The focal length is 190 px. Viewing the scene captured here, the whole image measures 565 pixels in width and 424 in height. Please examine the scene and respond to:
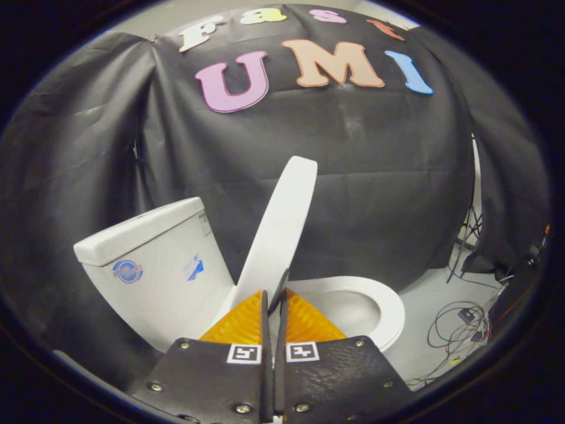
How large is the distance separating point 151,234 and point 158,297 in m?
0.13

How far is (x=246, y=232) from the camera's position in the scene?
2.507 ft

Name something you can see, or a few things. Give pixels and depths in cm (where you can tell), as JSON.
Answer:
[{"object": "floor", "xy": [430, 300]}, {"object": "black cloth wall", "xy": [374, 176], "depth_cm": 62.3}, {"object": "toilet seat", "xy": [392, 309], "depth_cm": 33.9}, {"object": "thin stand", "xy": [471, 232]}, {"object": "toilet lid", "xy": [277, 235]}, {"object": "tank", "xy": [156, 265], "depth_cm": 27.3}]

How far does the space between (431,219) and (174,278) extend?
0.89m

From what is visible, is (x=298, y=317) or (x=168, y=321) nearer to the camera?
(x=298, y=317)

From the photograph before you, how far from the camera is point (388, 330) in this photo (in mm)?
284

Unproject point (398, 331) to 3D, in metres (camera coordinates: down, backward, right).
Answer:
(0.280, -0.272, 0.250)

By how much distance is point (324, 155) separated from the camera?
641mm

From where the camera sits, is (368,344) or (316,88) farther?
(316,88)

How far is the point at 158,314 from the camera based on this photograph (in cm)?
23.3

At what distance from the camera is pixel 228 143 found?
685 mm

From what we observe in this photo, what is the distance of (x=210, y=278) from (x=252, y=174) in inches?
17.51

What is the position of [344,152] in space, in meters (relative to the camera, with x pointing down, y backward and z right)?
(-0.239, -0.626, 0.217)

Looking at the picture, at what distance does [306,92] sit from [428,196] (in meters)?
0.65

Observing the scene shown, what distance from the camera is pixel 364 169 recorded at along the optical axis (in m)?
0.62

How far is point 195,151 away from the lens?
707 millimetres

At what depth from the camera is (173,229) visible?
13.42 inches

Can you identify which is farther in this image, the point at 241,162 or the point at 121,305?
the point at 241,162
